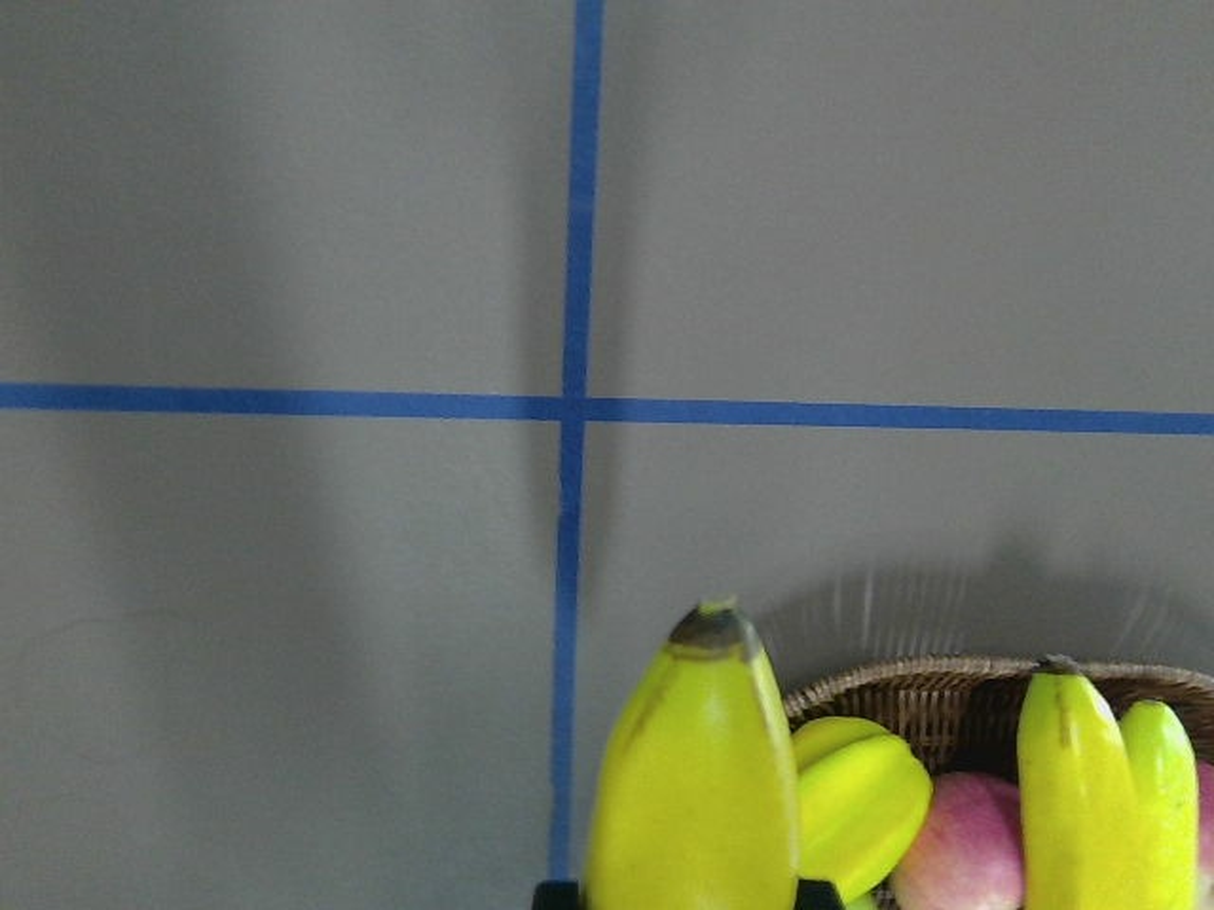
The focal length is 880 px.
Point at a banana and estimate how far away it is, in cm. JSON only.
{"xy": [693, 825], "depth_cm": 15.2}
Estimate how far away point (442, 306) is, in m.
0.335
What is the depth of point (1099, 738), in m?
0.340
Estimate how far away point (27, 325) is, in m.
0.318
